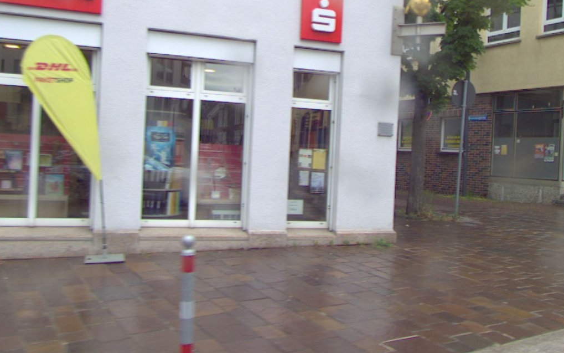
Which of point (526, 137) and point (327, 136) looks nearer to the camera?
point (327, 136)

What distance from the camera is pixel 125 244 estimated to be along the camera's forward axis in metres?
7.14

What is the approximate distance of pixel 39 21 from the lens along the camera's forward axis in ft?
22.1

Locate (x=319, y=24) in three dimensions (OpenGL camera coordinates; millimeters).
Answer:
(546, 2141, -7940)

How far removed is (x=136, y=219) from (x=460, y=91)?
7558mm

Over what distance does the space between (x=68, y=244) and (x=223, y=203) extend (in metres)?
2.43

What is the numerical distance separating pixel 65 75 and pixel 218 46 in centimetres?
217

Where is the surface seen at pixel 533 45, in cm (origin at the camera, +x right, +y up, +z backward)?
(768, 386, -1692)

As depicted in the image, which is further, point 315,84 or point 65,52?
point 315,84

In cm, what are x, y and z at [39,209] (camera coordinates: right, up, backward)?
(-338, -44, -745)

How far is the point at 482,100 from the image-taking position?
1864cm

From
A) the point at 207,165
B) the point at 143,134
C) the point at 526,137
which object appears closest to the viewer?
the point at 143,134

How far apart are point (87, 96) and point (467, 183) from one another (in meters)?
15.4

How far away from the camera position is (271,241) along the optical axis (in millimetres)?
7900

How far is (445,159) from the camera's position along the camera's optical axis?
1995 cm

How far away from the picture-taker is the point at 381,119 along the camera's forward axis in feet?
27.7

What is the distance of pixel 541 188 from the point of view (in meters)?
17.0

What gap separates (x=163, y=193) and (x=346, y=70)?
324cm

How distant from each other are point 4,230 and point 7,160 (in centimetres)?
121

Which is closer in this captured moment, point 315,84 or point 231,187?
point 231,187

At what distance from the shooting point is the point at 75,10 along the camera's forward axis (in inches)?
269

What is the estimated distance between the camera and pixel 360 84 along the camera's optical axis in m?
8.29

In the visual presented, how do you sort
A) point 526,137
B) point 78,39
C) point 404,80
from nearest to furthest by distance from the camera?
point 78,39
point 404,80
point 526,137
